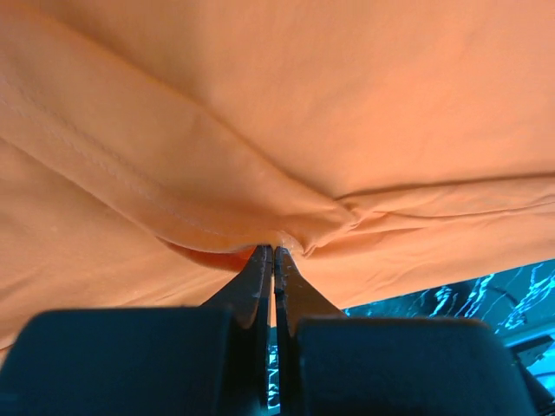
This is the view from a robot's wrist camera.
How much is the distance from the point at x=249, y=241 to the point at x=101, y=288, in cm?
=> Straight line: 7.5cm.
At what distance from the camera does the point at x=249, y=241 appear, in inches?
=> Somewhere near 6.7in.
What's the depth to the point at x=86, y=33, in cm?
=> 11.3cm.
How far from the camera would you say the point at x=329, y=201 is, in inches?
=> Looks like 7.4in.
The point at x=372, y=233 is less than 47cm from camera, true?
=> Yep
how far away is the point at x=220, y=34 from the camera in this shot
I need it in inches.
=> Close to 5.0in.
